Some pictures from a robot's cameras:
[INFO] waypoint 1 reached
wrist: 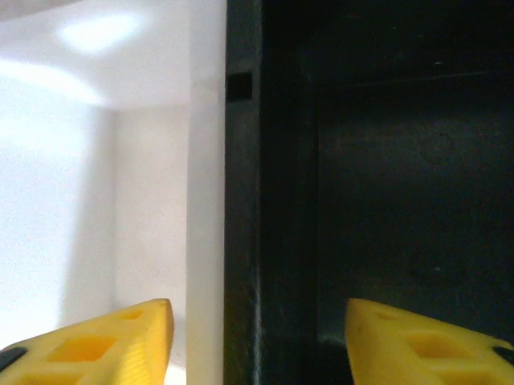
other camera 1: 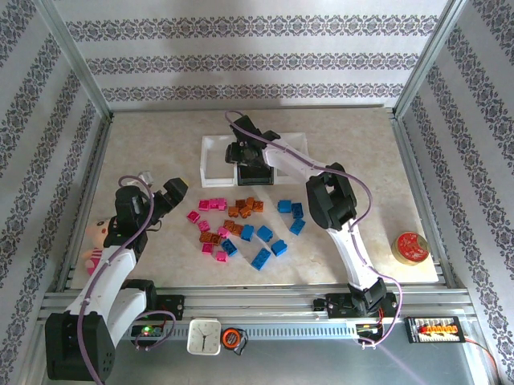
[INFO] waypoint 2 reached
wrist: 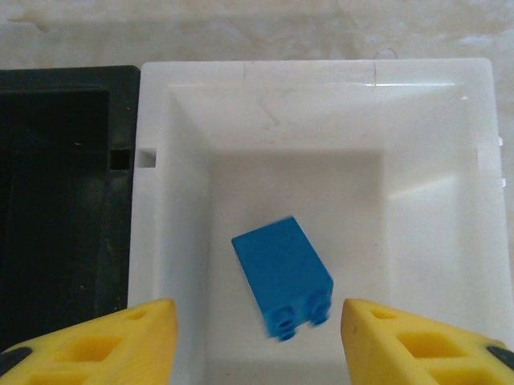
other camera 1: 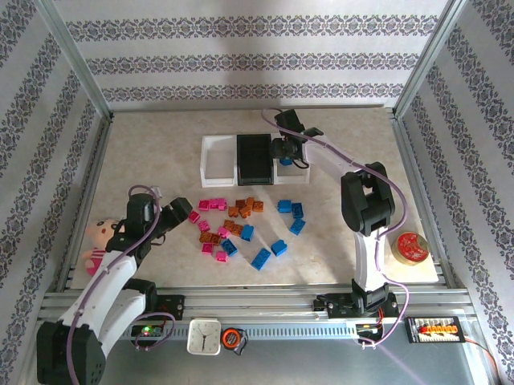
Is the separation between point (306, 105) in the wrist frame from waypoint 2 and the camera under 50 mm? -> no
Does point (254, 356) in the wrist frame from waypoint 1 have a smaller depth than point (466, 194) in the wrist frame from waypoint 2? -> yes
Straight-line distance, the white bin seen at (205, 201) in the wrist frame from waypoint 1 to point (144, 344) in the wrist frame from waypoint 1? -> 36 mm
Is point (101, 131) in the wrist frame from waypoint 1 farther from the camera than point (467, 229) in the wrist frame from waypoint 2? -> yes
